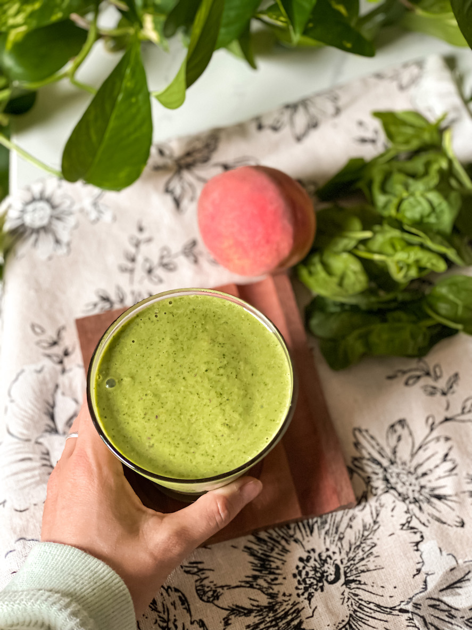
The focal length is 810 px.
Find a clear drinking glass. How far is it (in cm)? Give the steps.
Position in the image: (172, 481)
Endpoints: (152, 296), (219, 487)
Span in pixels = √((219 - 152)² + (487 - 296)²) = 202 px
Physical span ≈ 9.2 cm
Distance from the camera = focal length × physical span / span in pixels = 810 × 9.2 / 202 = 36.9 cm
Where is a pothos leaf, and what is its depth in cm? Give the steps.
Position in the image: (113, 129)
Endpoints: (93, 183), (139, 45)
Span in pixels = √((139 - 93)² + (183 - 45)²) = 145 px
Physical span ≈ 7.8 cm
Distance from the camera = focal length × physical span / span in pixels = 810 × 7.8 / 145 = 43.6 cm
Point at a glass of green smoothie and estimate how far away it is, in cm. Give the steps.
Position in the image: (190, 389)
Endpoints: (89, 402), (292, 375)
Span in pixels = √((292 - 89)² + (402 - 375)²) = 205 px
Physical span ≈ 9.4 cm
Distance from the camera = focal length × physical span / span in pixels = 810 × 9.4 / 205 = 37.1 cm
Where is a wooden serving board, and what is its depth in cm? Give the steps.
Position in the image: (302, 443)
Endpoints: (219, 286), (312, 515)
Span in pixels = √((312 - 219)² + (515 - 286)²) = 247 px
Physical span ≈ 13.1 cm
Distance from the camera = focal length × physical span / span in pixels = 810 × 13.1 / 247 = 43.0 cm
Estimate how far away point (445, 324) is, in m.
0.451
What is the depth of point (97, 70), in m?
0.531
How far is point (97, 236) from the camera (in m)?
0.484
